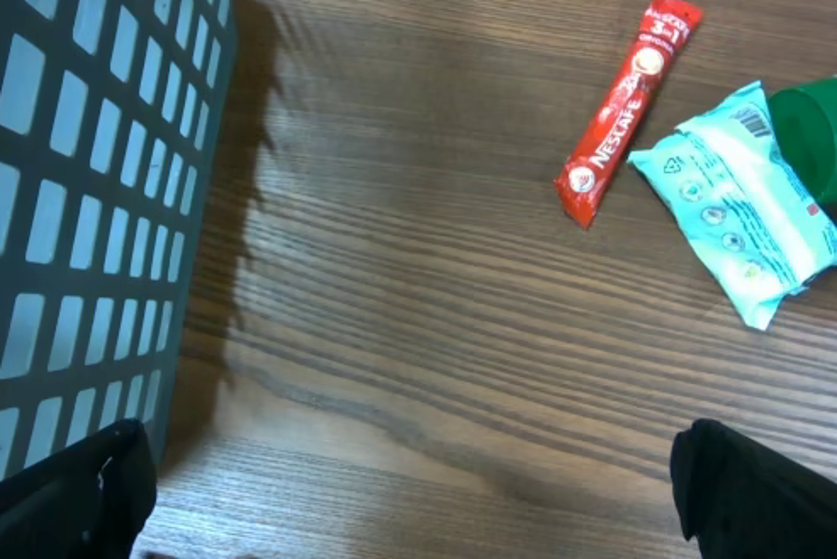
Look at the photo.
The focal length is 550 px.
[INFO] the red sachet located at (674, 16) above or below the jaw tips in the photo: above
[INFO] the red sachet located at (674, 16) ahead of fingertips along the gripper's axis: 29.3 centimeters
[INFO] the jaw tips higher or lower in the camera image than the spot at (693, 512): higher
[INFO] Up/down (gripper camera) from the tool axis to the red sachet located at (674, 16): up
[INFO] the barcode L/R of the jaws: right
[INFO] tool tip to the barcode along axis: 23.4 centimeters
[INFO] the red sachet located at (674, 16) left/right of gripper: right
